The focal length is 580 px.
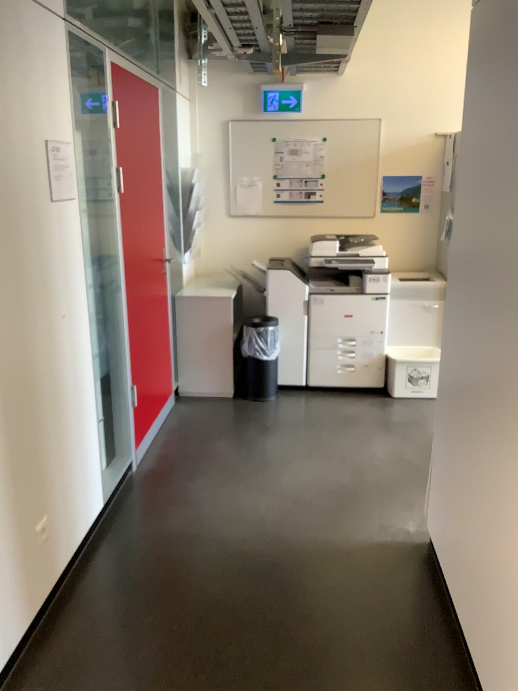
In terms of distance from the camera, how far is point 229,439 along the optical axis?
3650 millimetres

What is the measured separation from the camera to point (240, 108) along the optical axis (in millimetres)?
4609

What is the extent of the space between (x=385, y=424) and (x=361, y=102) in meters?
2.48

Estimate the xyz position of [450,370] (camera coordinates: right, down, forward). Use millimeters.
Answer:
(668, 111, 2018)

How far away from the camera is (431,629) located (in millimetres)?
2096

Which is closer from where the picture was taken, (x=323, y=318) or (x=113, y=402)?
(x=113, y=402)

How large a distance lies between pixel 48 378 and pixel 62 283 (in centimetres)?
37

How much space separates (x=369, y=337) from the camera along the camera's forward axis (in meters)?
4.34

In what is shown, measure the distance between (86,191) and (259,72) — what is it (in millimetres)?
2350

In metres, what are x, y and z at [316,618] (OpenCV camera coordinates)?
(0.21, 1.04, 2.16)

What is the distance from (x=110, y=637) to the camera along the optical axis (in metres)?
2.06

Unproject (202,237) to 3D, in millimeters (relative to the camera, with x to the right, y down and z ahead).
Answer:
(-462, -834, 4836)

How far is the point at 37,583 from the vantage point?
81.9 inches

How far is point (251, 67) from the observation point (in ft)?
14.0

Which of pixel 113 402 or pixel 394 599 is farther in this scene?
pixel 113 402

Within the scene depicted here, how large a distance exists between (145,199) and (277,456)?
1.68 m

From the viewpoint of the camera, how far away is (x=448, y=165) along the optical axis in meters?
4.61

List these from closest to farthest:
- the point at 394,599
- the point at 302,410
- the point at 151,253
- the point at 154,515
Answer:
the point at 394,599 → the point at 154,515 → the point at 151,253 → the point at 302,410

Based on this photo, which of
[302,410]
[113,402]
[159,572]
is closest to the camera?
[159,572]

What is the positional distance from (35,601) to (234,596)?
73cm

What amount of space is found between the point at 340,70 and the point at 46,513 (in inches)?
148

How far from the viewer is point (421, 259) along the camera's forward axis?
481 cm

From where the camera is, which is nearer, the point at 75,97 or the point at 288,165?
the point at 75,97
